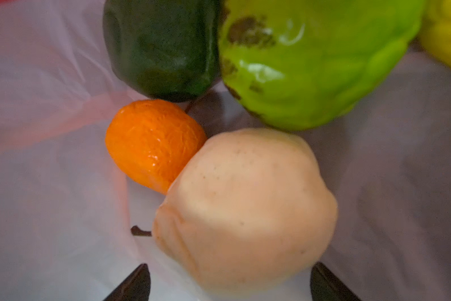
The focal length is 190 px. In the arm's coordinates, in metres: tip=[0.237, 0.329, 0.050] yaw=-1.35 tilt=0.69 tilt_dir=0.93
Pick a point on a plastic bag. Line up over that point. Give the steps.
Plastic bag: at (410, 156)
Going straight down, the gripper lands at: (251, 249)
Gap right in the picture ≈ 0.081 m
Gap up in the picture ≈ 0.054 m
Picture right, in the arm's axes = (cos(yaw), sin(yaw)) = (cos(-1.35), sin(-1.35)) = (0.219, -0.976)
Picture up, in the arm's axes = (-sin(yaw), cos(yaw)) = (0.976, 0.219)
Move = gap right * picture right + gap up * picture up = 0.081 * (0.219, -0.976) + 0.054 * (0.976, 0.219) = (0.070, -0.067) m
Goal = tip + move = (0.237, 0.329) + (0.070, -0.067) = (0.307, 0.262) m
Length of the move = sqrt(0.070^2 + (-0.067)^2) = 0.097 m
Lined up before moving (within 0.02 m)? 0.097 >= 0.02, so no
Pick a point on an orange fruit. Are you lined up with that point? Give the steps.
Orange fruit: at (154, 137)
Going straight down, the gripper lands at: (251, 249)
Gap right in the picture ≈ -0.032 m
Gap up in the picture ≈ 0.064 m
Picture right, in the arm's axes = (cos(yaw), sin(yaw)) = (cos(-1.35), sin(-1.35)) = (0.219, -0.976)
Picture up, in the arm's axes = (-sin(yaw), cos(yaw)) = (0.976, 0.219)
Move = gap right * picture right + gap up * picture up = -0.032 * (0.219, -0.976) + 0.064 * (0.976, 0.219) = (0.055, 0.045) m
Goal = tip + move = (0.237, 0.329) + (0.055, 0.045) = (0.292, 0.374) m
Length of the move = sqrt(0.055^2 + 0.045^2) = 0.071 m
Lined up (within 0.02 m)? 0.071 >= 0.02, so no
